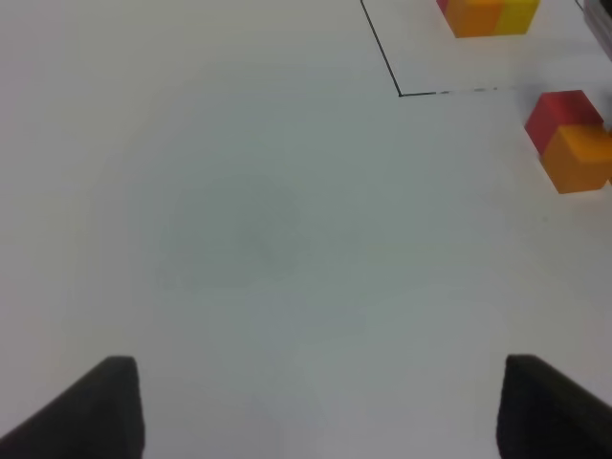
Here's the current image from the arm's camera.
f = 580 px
Q: For this image, determine the depth of point [562, 131]. I need it in centimetres. Answer in JSON.
A: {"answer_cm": 46.9}
Q: Depth of point [305, 293] from the viewer, in centimetres? Answer in JSON.
A: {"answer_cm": 40.9}
Q: Can you tell how far point [526, 431] is from the camera, in centimetres? Answer in JSON.
A: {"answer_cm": 11.0}
Q: How far into the scene is point [126, 43], counting from the camera, in centimetres? Answer in JSON.
A: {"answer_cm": 56.3}
